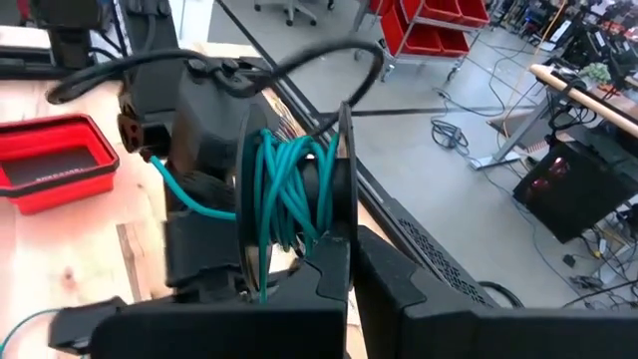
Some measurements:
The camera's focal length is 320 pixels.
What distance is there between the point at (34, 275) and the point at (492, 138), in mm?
3212
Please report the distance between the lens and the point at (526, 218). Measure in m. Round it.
2.12
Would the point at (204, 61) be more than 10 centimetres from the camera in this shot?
yes
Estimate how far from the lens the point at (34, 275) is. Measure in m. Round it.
0.32
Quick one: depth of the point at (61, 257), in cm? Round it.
34
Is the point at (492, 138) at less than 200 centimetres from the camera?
no
